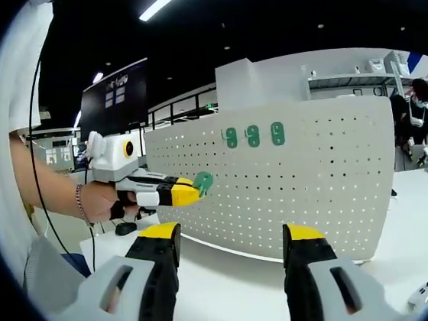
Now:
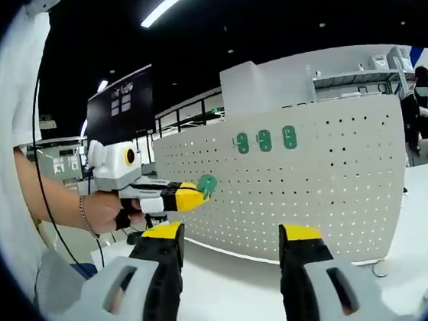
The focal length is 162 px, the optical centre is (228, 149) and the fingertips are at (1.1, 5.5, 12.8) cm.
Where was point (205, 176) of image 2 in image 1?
[202, 174]
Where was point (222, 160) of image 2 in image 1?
[210, 154]
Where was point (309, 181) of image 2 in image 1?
[296, 178]
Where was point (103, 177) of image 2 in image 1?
[101, 168]
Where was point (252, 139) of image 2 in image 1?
[241, 134]
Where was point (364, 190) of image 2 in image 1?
[351, 190]
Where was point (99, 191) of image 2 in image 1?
[96, 182]
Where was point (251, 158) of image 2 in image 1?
[239, 153]
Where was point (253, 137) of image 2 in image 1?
[242, 132]
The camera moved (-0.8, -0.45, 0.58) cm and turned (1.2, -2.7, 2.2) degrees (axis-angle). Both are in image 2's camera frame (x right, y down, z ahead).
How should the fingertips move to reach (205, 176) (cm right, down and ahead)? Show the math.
Match in image 1: (202, 174)
Lens distortion: small
Corrected for the turn = (202, 174) rotated by (-1.2, 2.7, -2.2) degrees = (211, 178)
Disparity in x = 211 − 205 = 6 px, too small to triangulate
Depth ≈ 22.7 cm
Right of the camera = (x − centre x) × depth ÷ focal length = (205 − 228) × 22.7 ÷ 162 = -3.2 cm
Down from the camera = (y − centre y) × depth ÷ focal length = (176 − 149) × 22.7 ÷ 162 = 3.8 cm
From the fingertips = (right, down, depth) − fingertips = (-3.2, 3.8, 22.7) − (1.1, 5.5, 12.8) = (-4.3, -1.7, 9.9) cm
Between the fingers? no
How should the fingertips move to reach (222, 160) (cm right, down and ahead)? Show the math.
Match in image 1: (210, 154)
Lens distortion: small
Corrected for the turn = (210, 154) rotated by (-1.2, 2.7, -2.2) degrees = (218, 158)
Disparity in x = 218 − 222 = -4 px, too small to triangulate
Depth ≈ 38.7 cm
Right of the camera ≈ -1.5 cm
Down from the camera ≈ 2.8 cm
From the fingertips = (right, down, depth) − fingertips = (-1.5, 2.8, 38.7) − (1.1, 5.5, 12.8) = (-2.6, -2.7, 25.9) cm
Between the fingers? no
